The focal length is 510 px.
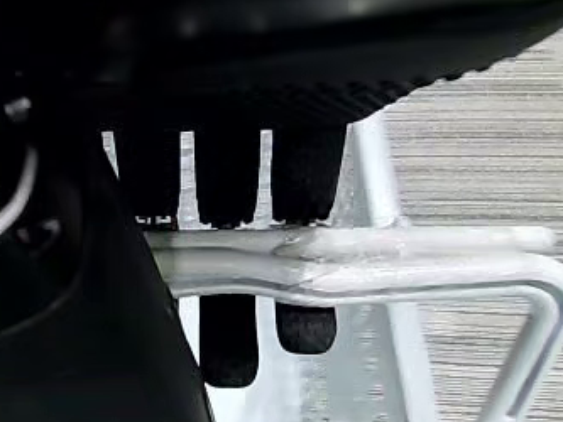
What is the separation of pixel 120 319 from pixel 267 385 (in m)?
0.352

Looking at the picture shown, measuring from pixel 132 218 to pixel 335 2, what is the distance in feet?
0.123

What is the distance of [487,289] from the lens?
0.328 ft

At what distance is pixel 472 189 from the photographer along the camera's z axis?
0.780 metres

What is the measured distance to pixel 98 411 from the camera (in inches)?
2.77

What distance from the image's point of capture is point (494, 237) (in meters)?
0.103

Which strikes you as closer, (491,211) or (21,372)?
(21,372)

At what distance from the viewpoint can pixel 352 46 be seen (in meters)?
0.058

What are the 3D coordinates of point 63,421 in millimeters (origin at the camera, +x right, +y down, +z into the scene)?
(-32, 31, 68)

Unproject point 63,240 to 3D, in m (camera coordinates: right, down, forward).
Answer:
(-0.026, 0.003, 0.057)

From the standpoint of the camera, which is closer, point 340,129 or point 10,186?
point 10,186

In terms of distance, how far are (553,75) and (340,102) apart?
942mm

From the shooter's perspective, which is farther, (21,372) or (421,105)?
(421,105)

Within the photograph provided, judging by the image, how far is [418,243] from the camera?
0.327 ft

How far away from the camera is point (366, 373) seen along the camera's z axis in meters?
0.251

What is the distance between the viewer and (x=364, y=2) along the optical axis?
54 millimetres
